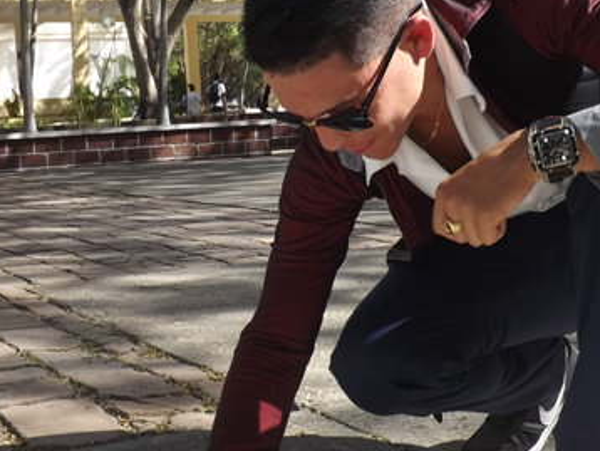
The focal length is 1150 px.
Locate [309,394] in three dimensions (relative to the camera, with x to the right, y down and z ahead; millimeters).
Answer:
(27, 490, 3325)

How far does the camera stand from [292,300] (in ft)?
7.21

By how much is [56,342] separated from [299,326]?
215 cm

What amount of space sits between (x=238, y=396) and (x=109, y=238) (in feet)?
17.2

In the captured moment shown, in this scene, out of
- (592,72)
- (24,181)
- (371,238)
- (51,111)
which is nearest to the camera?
(592,72)

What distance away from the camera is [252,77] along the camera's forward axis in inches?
1903

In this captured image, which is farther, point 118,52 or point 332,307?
point 118,52

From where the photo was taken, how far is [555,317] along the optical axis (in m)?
2.43

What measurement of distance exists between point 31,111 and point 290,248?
1585 centimetres

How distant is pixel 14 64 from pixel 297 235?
32.8 meters

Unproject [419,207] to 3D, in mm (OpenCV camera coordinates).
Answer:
(245, -38, 2350)

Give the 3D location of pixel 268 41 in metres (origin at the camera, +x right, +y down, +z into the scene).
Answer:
(-0.05, -0.29, 1.83)

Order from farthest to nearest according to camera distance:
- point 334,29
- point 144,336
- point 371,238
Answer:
point 371,238 → point 144,336 → point 334,29

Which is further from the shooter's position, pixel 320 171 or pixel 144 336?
pixel 144 336

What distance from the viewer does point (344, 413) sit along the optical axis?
10.2 ft

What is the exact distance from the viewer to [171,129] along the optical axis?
700 inches

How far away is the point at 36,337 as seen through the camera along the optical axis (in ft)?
13.9

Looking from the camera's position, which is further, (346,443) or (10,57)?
(10,57)

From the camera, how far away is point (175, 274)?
566 centimetres

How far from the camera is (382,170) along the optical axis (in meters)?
2.20

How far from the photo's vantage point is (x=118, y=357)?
3898 mm

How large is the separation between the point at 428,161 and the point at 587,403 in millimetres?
514

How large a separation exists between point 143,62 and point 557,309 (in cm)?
1673
